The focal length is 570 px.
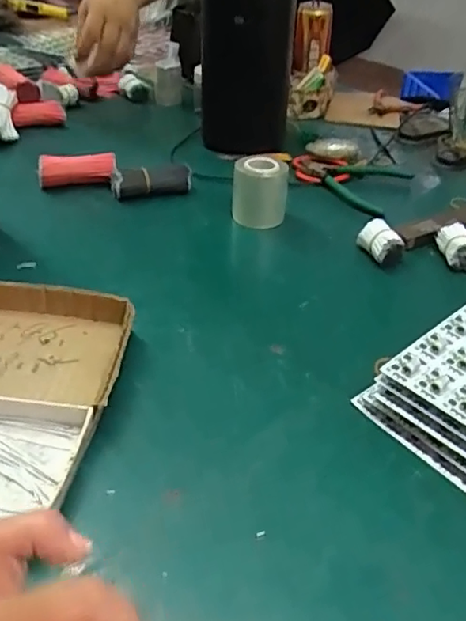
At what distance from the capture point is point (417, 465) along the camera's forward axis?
373mm

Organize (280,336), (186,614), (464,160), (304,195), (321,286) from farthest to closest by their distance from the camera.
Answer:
(464,160) → (304,195) → (321,286) → (280,336) → (186,614)

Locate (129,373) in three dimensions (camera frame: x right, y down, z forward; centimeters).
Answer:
(-7.8, 4.8, 43.6)

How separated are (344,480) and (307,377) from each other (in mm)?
95

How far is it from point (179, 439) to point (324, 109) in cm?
68.8

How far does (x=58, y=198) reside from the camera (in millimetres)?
677

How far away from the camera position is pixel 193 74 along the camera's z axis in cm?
90.3

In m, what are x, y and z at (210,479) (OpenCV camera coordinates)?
(-0.014, 0.105, 0.355)

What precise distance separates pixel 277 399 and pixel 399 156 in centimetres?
52.2

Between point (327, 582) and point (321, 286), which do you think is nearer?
point (327, 582)

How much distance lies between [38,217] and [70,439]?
0.35 metres

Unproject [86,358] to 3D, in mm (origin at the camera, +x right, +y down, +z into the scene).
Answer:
(-108, 36, 429)

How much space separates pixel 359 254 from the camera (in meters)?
0.59

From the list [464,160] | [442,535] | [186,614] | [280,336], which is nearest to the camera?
[186,614]

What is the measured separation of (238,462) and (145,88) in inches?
29.93

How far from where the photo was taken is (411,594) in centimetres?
30.3

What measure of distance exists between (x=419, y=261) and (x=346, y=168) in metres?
0.21

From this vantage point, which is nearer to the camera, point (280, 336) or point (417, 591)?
point (417, 591)

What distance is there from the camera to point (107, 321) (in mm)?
466

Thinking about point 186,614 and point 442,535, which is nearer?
point 186,614

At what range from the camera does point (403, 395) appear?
383 mm

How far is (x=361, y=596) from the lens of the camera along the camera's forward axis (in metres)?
0.30

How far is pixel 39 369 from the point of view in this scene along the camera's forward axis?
0.42 metres
